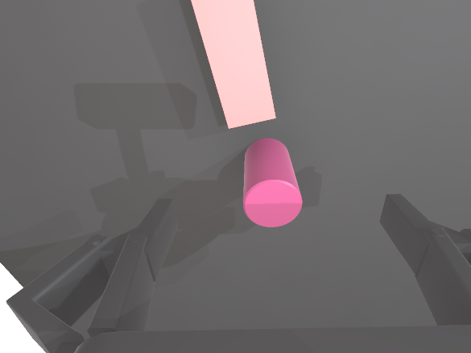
How much higher or lower than the tool line is the block, as seen by the wrist camera (millimetres)? Up by 70 millimetres
Gripper pointing at point x=247, y=62 with under 30 millimetres of offset from its axis? No
For the next grasp on the block, shift left or shift right? Left
how far is the cylinder away from the gripper tips
Use millimetres. Approx. 16 millimetres
Would the gripper have to move left or right to meet point x=21, y=161? Left
